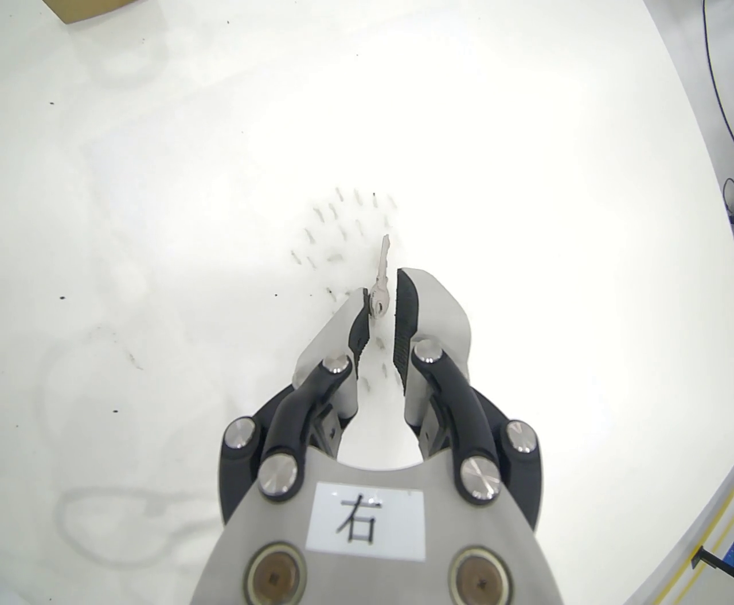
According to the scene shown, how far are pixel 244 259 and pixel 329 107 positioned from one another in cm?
8.4

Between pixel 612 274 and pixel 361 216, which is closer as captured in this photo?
pixel 361 216

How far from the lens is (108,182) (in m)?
0.11

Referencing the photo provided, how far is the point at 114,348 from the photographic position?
0.12 meters

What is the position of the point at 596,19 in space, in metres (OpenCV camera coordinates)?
(0.148, -0.180, 0.162)

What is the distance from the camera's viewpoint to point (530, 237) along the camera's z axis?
0.16 metres

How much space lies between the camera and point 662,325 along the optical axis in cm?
19.0

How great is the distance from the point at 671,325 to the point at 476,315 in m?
0.17

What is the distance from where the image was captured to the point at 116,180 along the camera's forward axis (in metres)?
0.11

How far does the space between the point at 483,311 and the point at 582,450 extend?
12.9cm

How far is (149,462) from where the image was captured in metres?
0.12

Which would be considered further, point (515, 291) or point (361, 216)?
point (515, 291)

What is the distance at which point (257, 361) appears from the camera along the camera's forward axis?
0.13 m

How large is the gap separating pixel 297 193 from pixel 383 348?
8.7 centimetres

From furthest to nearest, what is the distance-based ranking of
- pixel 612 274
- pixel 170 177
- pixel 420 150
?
1. pixel 612 274
2. pixel 420 150
3. pixel 170 177

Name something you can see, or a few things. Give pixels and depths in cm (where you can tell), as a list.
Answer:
- small silver key (381, 285)
- table (344, 228): 13.4 cm

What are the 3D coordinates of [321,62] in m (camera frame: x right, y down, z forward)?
(-0.025, -0.111, 0.129)

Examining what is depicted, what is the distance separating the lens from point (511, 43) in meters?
0.15
